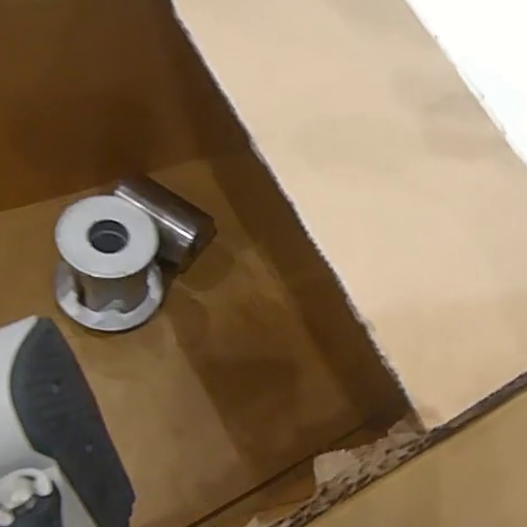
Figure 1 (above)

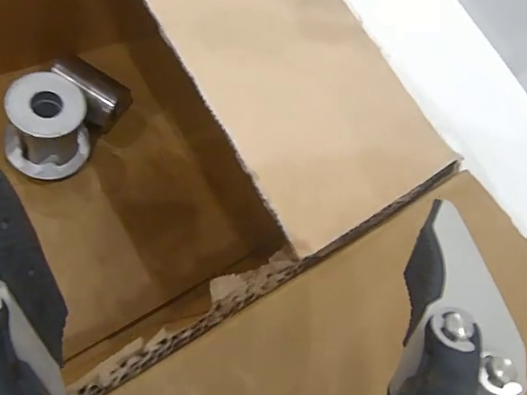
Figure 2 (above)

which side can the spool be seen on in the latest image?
left
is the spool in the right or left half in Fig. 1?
left
